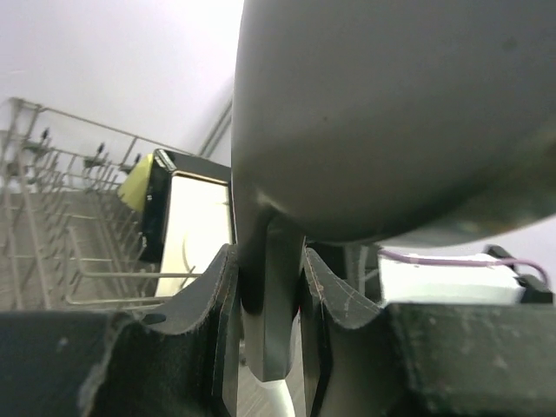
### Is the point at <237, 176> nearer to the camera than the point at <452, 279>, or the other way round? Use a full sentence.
In the comparison between the point at <452, 279> and the point at <237, 176>, the closer to the camera is the point at <237, 176>.

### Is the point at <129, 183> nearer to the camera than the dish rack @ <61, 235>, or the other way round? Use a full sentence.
In the comparison between the dish rack @ <61, 235> and the point at <129, 183>, the closer to the camera is the dish rack @ <61, 235>.

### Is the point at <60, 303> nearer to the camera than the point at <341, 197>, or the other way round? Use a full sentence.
In the comparison between the point at <341, 197> and the point at <60, 303>, the closer to the camera is the point at <341, 197>.

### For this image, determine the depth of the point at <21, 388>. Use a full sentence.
From the lens, the point at <21, 388> is about 0.029 m away.

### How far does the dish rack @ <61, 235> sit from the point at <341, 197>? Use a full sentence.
In the real scene, the point at <341, 197> and the dish rack @ <61, 235> are separated by 0.670 m, point to point.

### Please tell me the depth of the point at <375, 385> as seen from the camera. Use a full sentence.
Looking through the camera, the point at <375, 385> is about 0.049 m away.

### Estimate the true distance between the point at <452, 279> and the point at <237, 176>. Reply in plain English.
Straight-line distance, the point at <452, 279> to the point at <237, 176>: 0.348 m.

